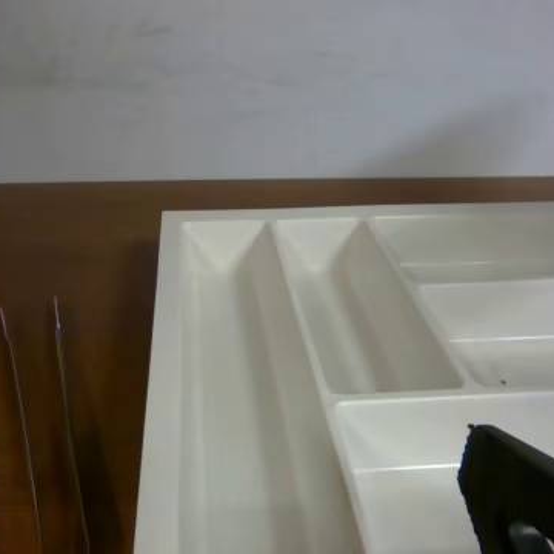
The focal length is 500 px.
Horizontal direction for moving the white tray at [370, 325] to the thin steel utensil handle at [59, 330]? (left/right)
Left

Is the thin metal utensil at [10, 348] too far for the gripper's fingertips, given they can travel 8 in at most? True or false?
True

